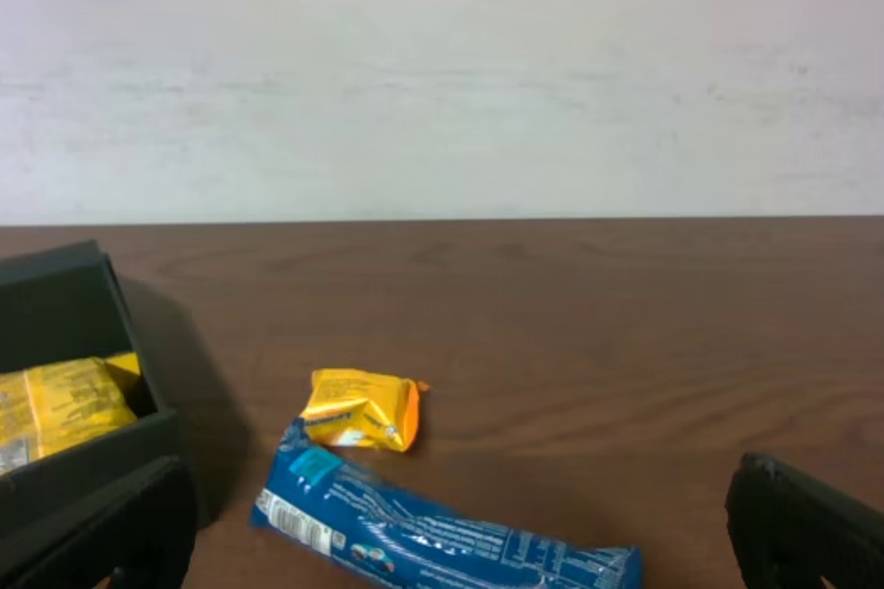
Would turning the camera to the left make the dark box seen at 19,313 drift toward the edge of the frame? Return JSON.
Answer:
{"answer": "no"}
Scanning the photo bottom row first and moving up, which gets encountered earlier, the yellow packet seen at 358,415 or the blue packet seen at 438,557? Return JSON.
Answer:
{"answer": "the blue packet"}
